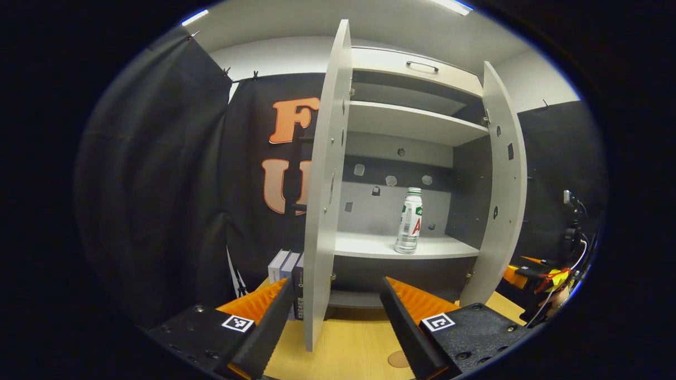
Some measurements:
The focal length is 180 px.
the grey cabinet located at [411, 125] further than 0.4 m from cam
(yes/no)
yes

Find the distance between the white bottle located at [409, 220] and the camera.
0.441 m

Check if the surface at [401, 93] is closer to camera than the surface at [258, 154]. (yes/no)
yes

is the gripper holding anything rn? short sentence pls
No, there's nothing between the gripper's fingers.

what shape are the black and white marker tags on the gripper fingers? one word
Square

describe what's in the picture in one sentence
A fisheye view from a gripper with orange and black fingers facing an open grey cabinet with a white bottle on its shelf, with dark curtains and orange letters behind.

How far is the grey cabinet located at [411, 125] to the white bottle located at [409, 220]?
0.371 m

